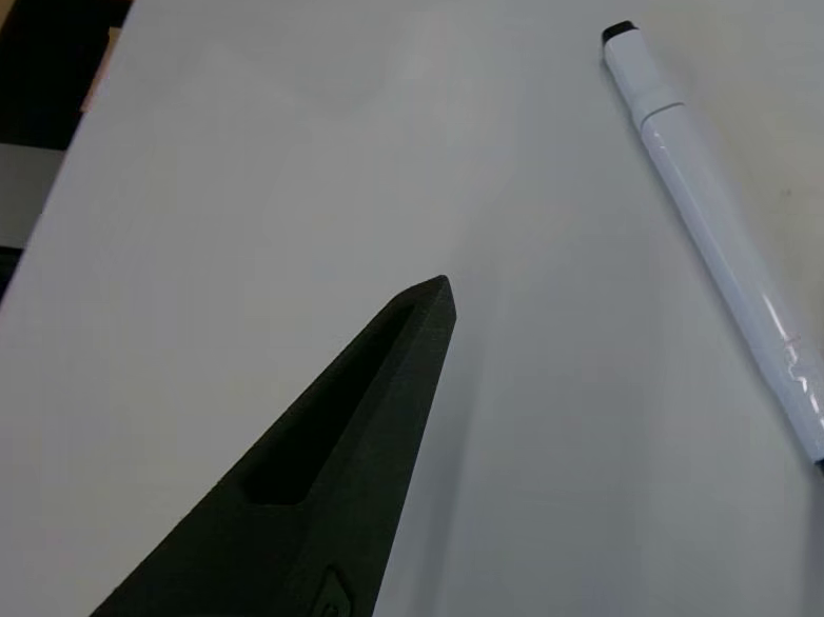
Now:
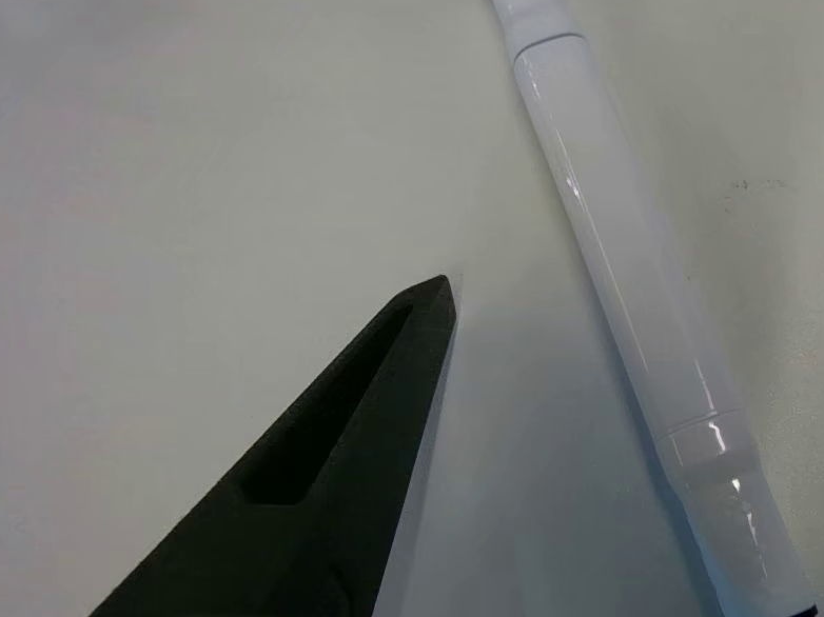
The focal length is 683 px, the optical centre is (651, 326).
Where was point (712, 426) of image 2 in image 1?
[786, 350]
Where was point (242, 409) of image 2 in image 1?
[483, 358]
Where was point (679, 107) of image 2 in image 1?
[736, 148]
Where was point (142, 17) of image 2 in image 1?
[358, 96]
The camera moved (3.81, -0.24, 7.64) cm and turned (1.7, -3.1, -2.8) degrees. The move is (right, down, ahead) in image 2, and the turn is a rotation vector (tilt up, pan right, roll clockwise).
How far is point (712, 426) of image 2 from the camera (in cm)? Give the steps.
Same point in image 1: (786, 350)
Lens distortion: small
Without the rotation = (786, 350) rotated by (-1.7, 3.1, 2.8) degrees = (823, 378)
Disparity in x = 823 - 712 = 111 px
Pixels from centre = 823 - 651 = 172 px
Depth = (focal length * move right - pixels from centre * move ahead) / disparity = (683 * 3.81 - 172 * 7.64) / 111 = (2602.23 - 1314.08) / 111 = 1288.15 / 111 = 11.6 cm
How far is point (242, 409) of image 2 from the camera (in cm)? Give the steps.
Same point in image 1: (483, 358)
Lens distortion: small
Without the rotation = (483, 358) rotated by (-1.7, 3.1, 2.8) degrees = (520, 371)
Disparity in x = 520 - 242 = 278 px
Pixels from centre = 520 - 651 = -131 px
Depth = (focal length * move right - pixels from centre * move ahead) / disparity = (683 * 3.81 - (-131) * 7.64) / 278 = (2602.23 - (-1000.84)) / 278 = 3603.07 / 278 = 13.0 cm
